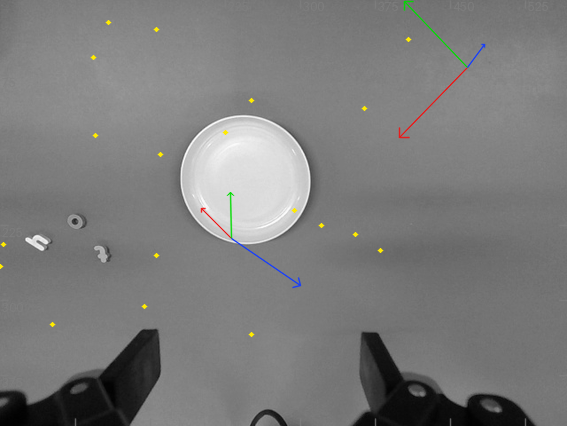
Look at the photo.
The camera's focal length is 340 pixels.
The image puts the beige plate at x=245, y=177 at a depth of 54.5 cm.
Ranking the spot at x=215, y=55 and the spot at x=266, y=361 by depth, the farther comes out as the spot at x=266, y=361.
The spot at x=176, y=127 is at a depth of 53.0 cm.
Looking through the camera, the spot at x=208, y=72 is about 50.9 cm away.
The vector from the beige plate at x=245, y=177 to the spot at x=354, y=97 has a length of 20.7 cm.
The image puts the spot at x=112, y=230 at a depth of 57.3 cm.
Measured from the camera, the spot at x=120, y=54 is 50.3 cm away.
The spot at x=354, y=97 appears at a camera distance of 51.6 cm.
